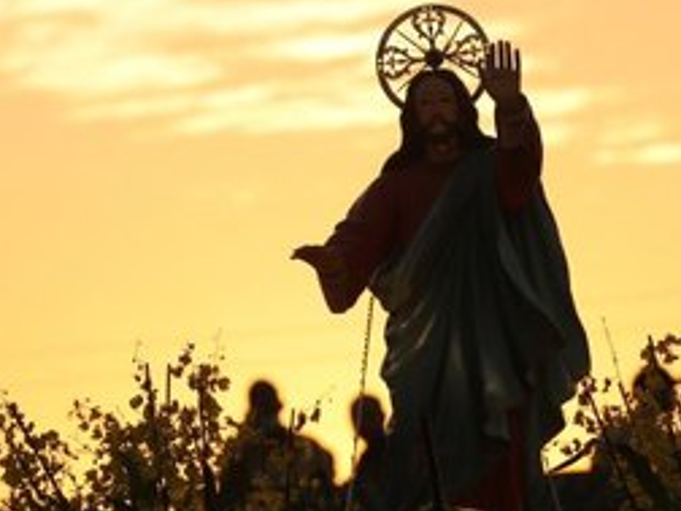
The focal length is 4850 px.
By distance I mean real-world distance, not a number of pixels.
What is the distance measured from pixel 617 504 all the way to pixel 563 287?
9.53 feet

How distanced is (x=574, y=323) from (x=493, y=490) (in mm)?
595

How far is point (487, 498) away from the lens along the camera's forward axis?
50.8 feet

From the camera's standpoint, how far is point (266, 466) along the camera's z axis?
12.8 m

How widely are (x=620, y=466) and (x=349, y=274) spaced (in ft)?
10.9

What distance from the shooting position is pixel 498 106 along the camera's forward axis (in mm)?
14908

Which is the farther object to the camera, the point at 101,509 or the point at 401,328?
the point at 401,328

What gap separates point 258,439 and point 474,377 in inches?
108

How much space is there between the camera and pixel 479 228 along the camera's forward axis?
15432 millimetres

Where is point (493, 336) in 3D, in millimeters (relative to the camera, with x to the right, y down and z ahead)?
(485, 257, 15407)

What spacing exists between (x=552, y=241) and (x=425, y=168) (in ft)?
1.56

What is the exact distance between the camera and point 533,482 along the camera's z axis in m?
15.5

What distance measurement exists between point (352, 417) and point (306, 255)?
186cm

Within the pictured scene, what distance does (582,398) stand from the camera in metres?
13.3

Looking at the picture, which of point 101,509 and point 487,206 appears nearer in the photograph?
point 101,509

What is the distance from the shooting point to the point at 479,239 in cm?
1544

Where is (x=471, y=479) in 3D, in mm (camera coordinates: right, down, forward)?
(415, 709, 15346)

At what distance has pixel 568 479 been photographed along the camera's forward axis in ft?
52.1

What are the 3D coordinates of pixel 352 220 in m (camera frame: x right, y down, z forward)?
(0.04, -0.11, 15.56)

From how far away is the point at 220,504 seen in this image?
12203mm
